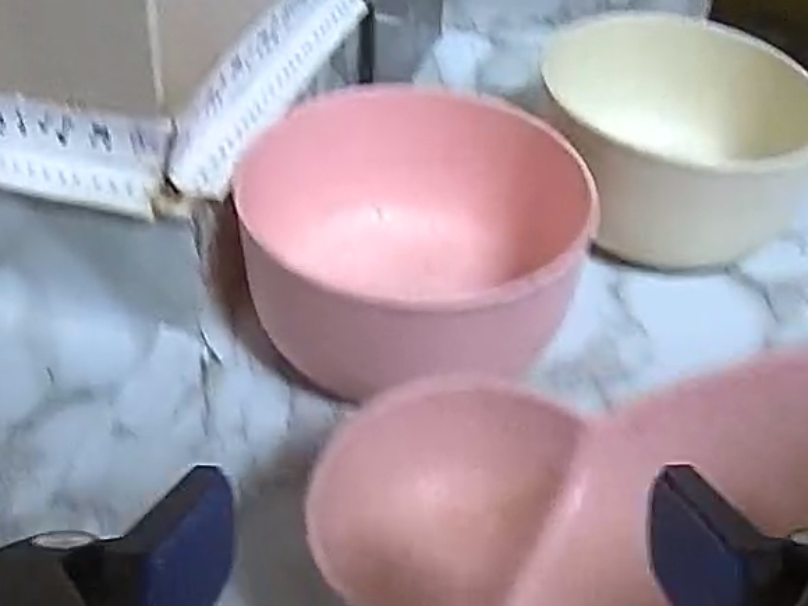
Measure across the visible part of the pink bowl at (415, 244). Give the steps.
Real size ~ 10.7 cm
Opposite edges: (245, 259), (597, 213)
Size in pixels = sqrt((597 - 245)**2 + (259 - 213)**2) = 355 px
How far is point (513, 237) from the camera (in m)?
0.36
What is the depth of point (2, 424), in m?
0.30
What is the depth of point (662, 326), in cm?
36.2
